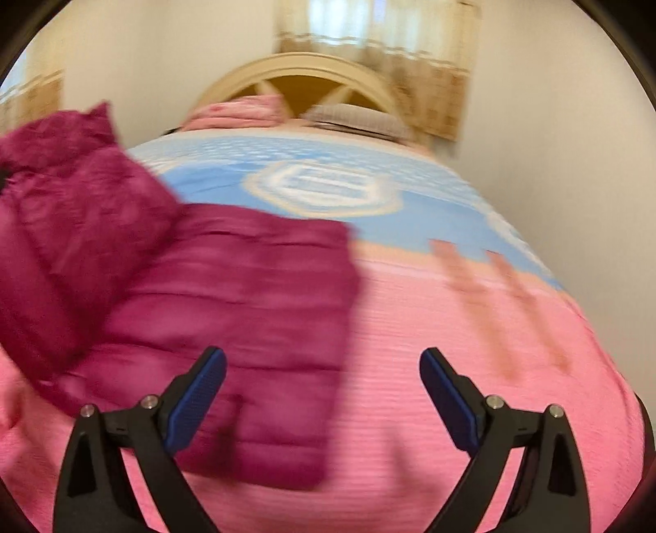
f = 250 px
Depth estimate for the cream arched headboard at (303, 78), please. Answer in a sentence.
It's about 1307 millimetres away.
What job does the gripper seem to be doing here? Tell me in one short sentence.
It seems to be handling or folding a puffy quilted item on a bed.
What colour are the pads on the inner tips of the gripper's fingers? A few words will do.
Dark blue
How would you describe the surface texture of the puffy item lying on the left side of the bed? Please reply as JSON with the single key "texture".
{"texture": "quilted, with puffy stitched sections"}
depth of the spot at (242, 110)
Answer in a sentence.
It's roughly 1144 millimetres from the lens.
